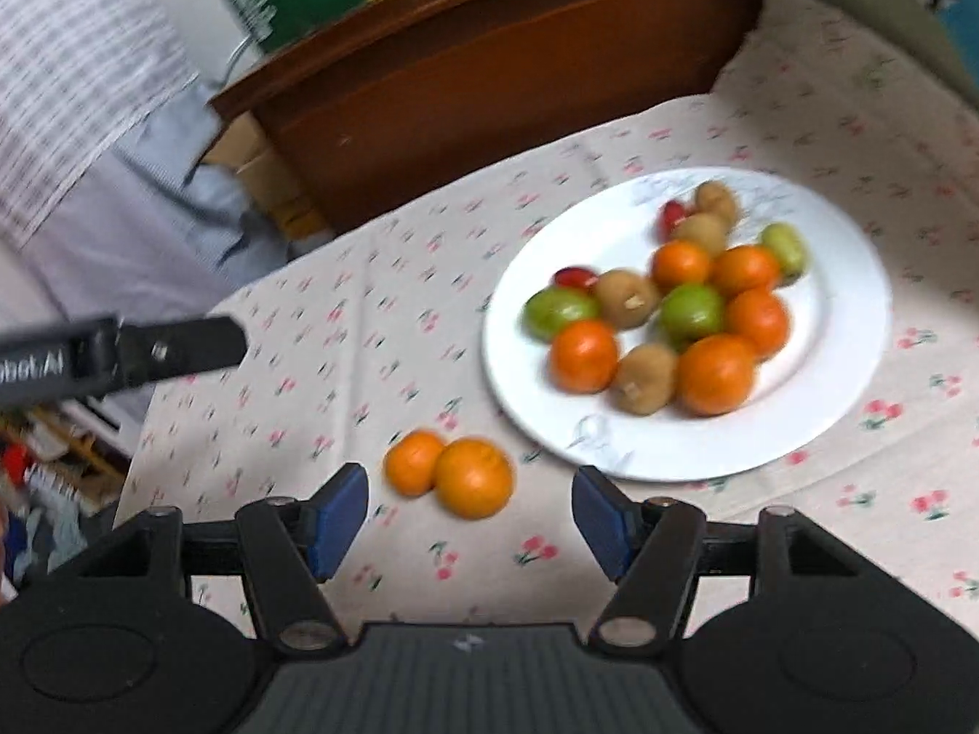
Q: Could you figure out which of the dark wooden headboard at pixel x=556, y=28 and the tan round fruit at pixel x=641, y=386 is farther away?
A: The dark wooden headboard
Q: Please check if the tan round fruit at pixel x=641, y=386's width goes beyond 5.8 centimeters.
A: No
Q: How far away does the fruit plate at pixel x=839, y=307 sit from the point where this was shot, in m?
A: Around 0.202 meters
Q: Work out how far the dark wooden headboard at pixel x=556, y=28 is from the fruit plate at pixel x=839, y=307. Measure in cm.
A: Around 29.3 centimeters
